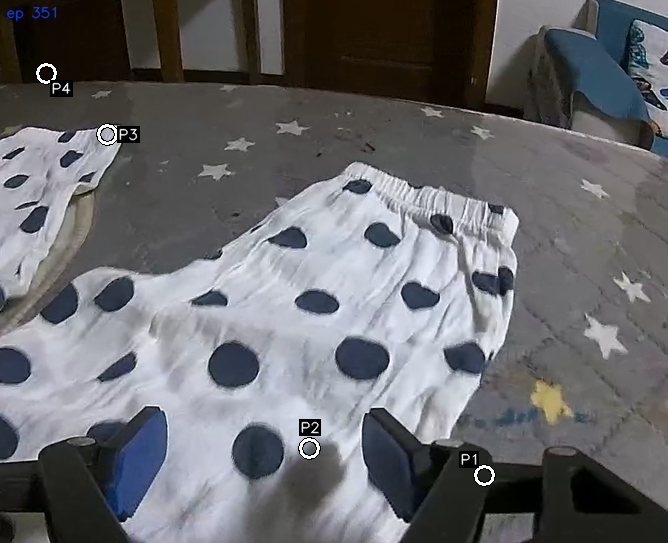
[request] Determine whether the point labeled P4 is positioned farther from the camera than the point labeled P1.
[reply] yes
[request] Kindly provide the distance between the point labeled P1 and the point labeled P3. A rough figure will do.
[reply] 38 cm
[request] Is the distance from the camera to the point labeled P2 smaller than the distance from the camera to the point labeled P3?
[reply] yes
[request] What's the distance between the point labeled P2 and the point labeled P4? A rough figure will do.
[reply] 294 cm
